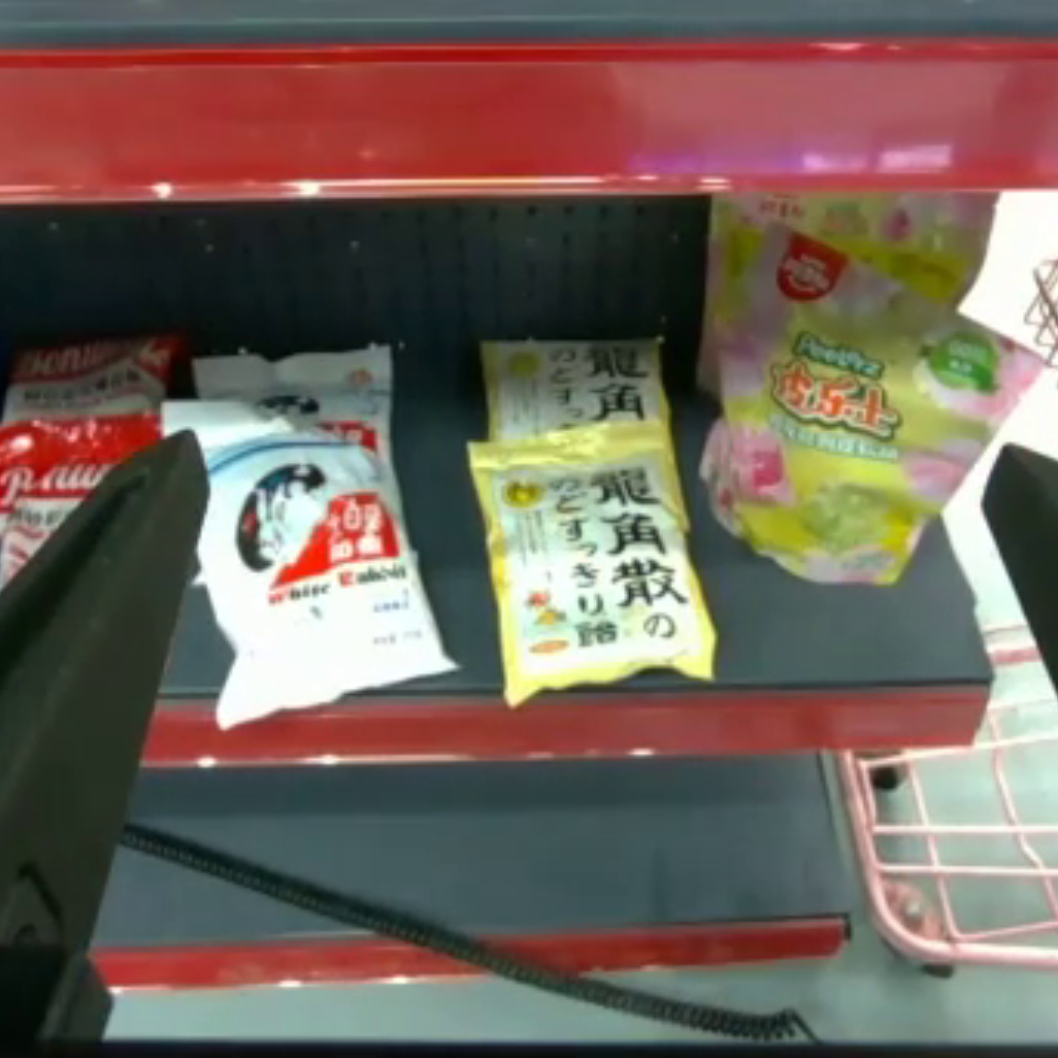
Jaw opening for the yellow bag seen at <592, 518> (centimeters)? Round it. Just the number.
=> 12
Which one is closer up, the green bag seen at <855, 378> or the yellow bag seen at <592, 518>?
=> green bag
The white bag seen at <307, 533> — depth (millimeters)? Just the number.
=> 595
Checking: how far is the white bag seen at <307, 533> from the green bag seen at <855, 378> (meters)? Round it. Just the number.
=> 0.32
